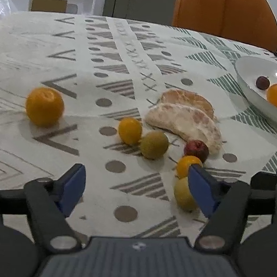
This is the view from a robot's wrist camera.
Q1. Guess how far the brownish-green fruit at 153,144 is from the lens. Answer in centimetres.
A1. I'd say 23.2 centimetres.

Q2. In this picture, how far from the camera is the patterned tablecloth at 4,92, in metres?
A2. Somewhere near 0.264 metres.

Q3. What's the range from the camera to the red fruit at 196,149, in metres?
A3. Maybe 0.237 metres.

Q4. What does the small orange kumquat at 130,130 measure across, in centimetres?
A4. Roughly 2.4 centimetres.

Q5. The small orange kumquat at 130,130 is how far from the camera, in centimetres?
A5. I'd say 24.3 centimetres.

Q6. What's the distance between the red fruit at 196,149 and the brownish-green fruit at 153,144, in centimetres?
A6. Close to 4.2 centimetres.

